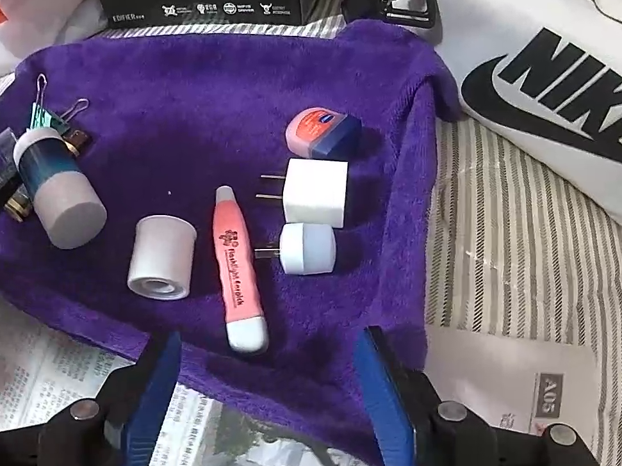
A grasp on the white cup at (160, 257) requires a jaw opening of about 3 centimetres.
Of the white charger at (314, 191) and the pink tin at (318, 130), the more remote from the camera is the pink tin.
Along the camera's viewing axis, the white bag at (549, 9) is 13 centimetres out.
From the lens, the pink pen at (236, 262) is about 18 centimetres away.
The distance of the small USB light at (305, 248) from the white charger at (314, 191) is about 3 centimetres.
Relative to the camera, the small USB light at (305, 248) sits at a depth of 17 centimetres.
